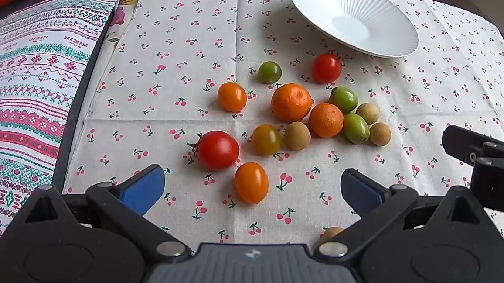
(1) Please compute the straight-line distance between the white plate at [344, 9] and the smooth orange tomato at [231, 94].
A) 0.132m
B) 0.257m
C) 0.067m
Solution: B
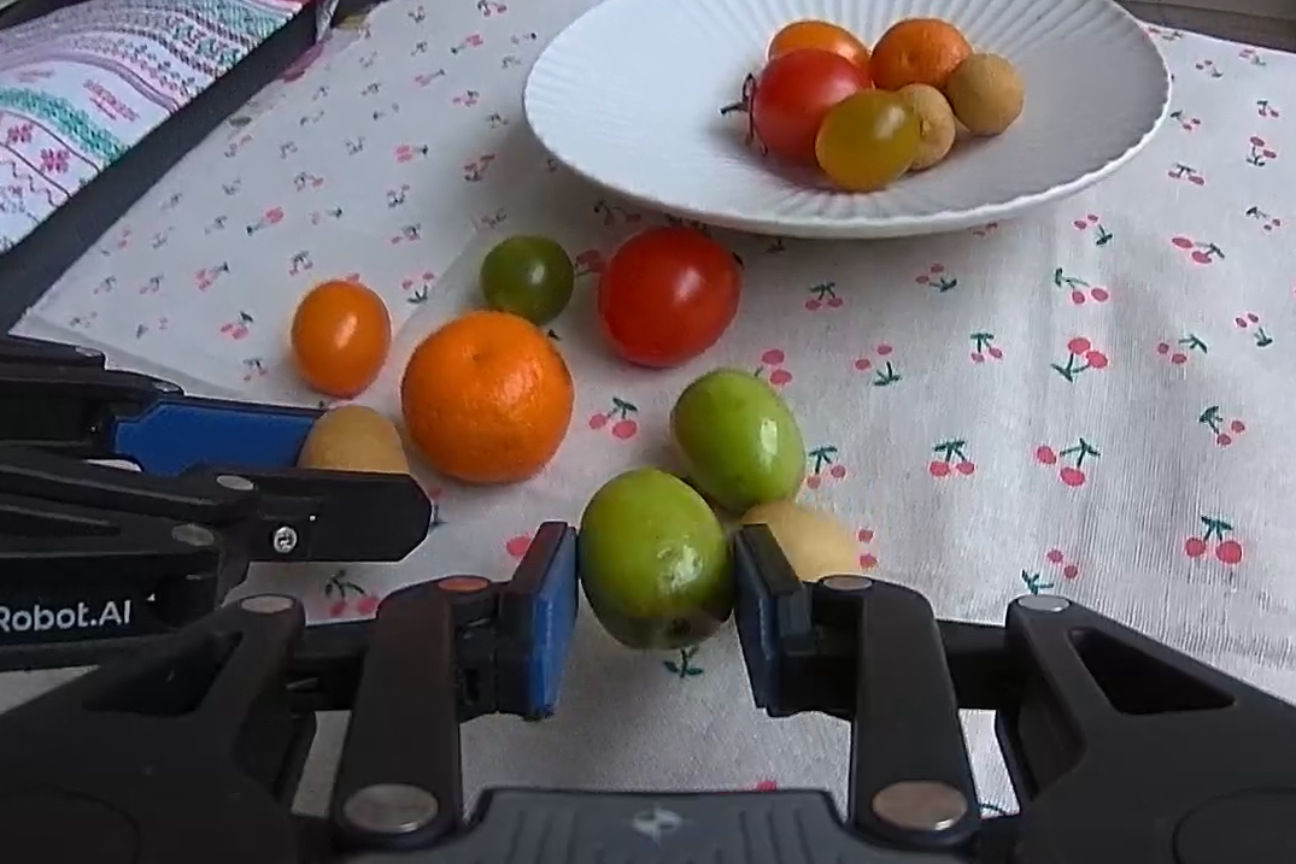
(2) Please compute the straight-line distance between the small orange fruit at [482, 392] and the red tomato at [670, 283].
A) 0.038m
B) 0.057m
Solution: B
